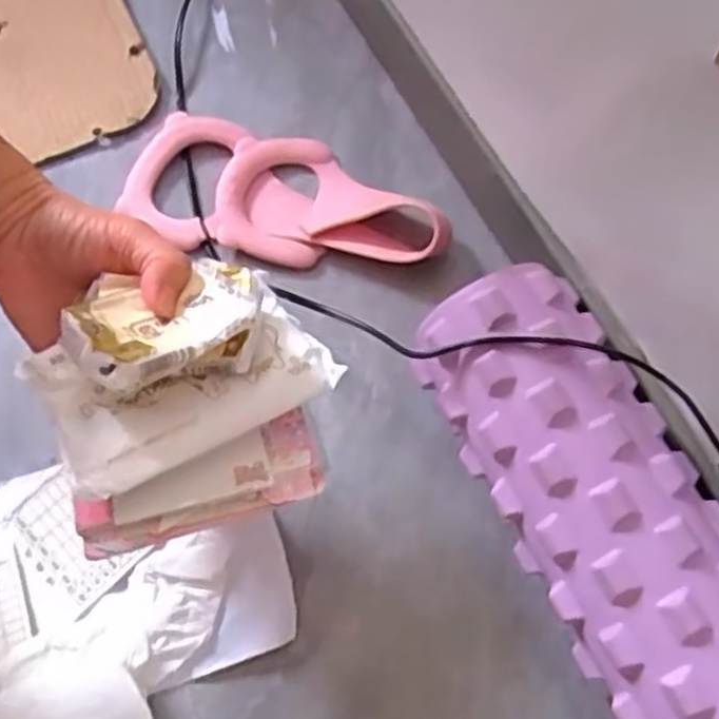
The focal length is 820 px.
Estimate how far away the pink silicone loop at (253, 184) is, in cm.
58.7
